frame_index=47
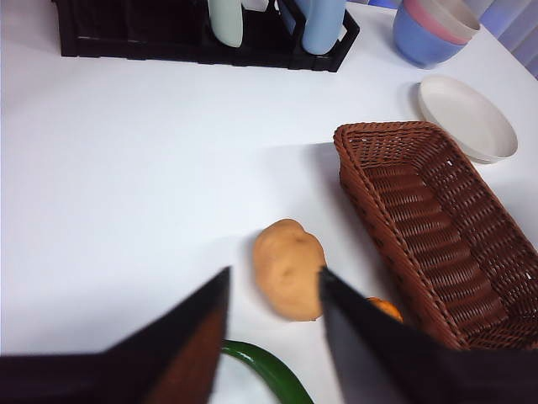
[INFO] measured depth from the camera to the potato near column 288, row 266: 0.315 metres.
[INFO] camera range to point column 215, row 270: 0.360 metres.
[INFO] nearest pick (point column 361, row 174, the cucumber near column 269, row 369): The cucumber near column 269, row 369.
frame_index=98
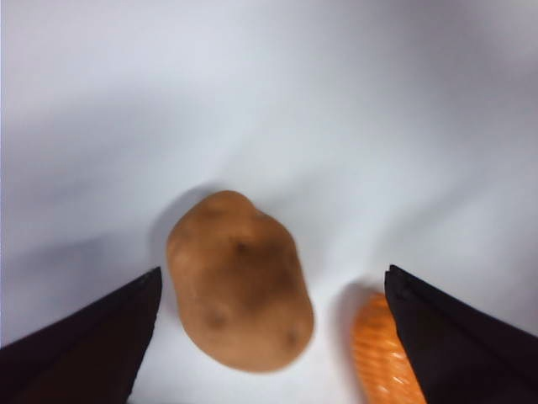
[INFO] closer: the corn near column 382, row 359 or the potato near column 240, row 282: The potato.
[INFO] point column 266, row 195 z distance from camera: 0.242 metres.
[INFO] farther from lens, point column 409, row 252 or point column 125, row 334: Point column 409, row 252.
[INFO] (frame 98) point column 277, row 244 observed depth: 0.181 metres.
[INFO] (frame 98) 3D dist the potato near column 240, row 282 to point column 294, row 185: 0.097 metres.
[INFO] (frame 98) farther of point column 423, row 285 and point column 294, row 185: Point column 294, row 185.
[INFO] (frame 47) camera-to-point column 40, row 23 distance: 0.465 metres.
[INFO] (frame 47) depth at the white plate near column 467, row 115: 0.697 metres.
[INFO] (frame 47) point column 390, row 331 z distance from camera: 0.087 metres.
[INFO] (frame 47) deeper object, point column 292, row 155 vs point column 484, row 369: Point column 292, row 155.
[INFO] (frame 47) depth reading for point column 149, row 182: 0.390 metres.
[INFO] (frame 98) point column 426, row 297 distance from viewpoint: 0.103 metres.
